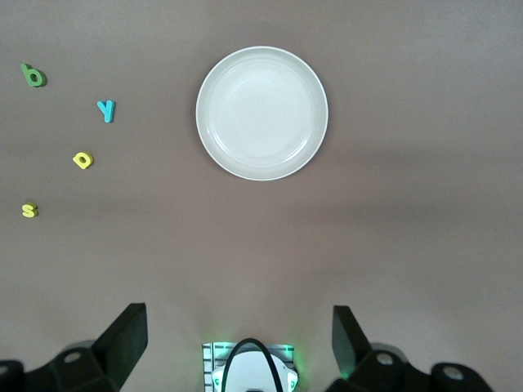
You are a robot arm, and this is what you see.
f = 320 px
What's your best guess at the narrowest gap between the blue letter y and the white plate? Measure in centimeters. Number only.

13.3

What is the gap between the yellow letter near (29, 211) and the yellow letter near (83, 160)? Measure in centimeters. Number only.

12.1

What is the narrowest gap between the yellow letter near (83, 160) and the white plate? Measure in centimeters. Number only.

18.9

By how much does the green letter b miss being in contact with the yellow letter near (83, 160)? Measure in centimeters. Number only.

10.8

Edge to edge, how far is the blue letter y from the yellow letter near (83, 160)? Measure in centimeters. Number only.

6.5

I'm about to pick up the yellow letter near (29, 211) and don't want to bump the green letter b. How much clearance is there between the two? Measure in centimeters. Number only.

20.2

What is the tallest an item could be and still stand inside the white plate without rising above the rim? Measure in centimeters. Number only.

2.0

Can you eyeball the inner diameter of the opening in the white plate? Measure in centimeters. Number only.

18.7

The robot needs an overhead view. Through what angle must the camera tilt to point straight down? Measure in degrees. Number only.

22

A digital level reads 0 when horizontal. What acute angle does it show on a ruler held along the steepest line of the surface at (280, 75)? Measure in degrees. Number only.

10

